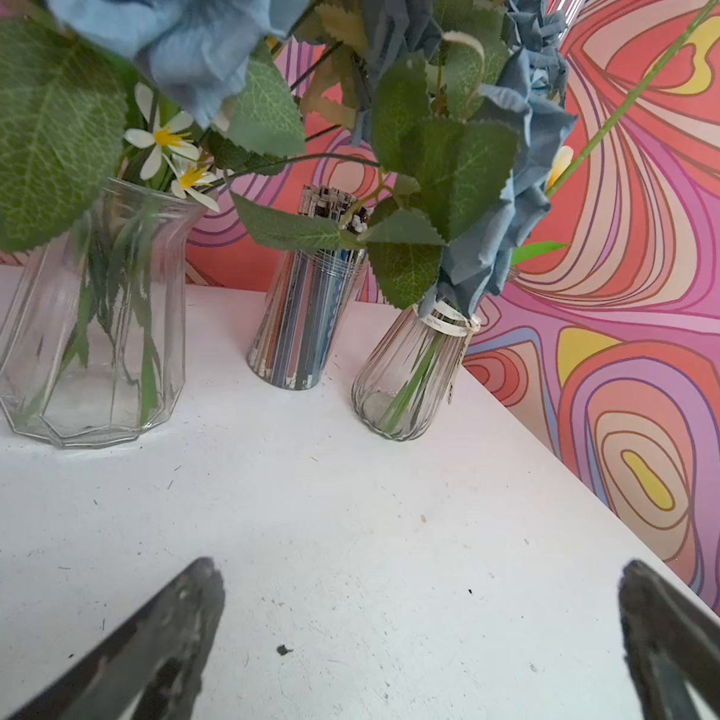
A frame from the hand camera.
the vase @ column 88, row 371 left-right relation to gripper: Left.
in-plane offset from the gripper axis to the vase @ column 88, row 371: 211 millimetres left, 39 millimetres down.
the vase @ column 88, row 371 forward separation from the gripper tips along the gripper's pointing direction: 166 millimetres.
